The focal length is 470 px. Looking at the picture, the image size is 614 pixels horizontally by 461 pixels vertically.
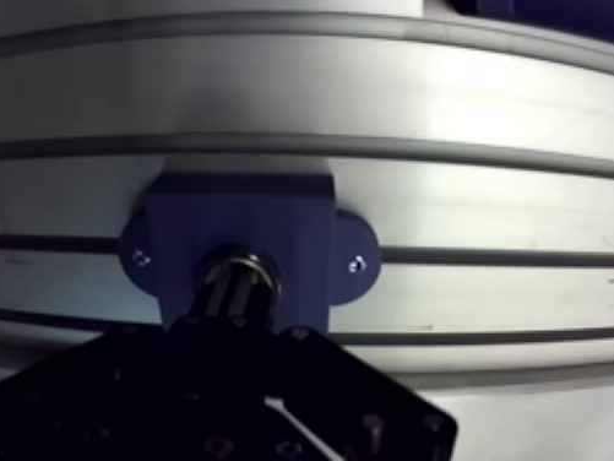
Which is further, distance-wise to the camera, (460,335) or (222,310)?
(460,335)

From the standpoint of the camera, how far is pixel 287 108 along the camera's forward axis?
0.600 feet

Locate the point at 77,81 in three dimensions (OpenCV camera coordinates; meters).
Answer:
(-0.098, -0.064, 0.177)

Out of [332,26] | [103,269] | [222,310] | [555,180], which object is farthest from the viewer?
[103,269]

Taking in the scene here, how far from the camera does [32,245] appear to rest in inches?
8.54

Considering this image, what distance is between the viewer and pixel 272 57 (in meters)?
0.174

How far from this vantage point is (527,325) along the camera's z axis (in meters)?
0.229

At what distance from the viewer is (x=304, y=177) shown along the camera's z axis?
191 millimetres

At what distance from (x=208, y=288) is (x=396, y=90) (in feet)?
0.343

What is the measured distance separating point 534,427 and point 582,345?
0.203 ft

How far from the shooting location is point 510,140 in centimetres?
18.6

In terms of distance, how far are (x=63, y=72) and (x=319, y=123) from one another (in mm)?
114

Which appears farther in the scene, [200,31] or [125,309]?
[125,309]

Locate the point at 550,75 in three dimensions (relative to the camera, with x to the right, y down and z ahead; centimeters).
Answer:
(10.2, -6.7, 17.2)

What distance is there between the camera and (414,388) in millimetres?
243

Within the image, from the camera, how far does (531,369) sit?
24.5 cm

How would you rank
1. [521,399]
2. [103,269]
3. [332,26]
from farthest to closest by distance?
[521,399]
[103,269]
[332,26]

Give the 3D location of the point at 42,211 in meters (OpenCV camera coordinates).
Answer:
(-0.130, -0.010, 0.205)

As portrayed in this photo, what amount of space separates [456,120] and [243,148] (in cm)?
8.9

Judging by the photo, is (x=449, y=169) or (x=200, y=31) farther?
(x=449, y=169)

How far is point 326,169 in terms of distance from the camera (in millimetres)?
195

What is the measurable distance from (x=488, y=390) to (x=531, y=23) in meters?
0.193

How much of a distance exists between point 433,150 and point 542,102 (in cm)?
5.3
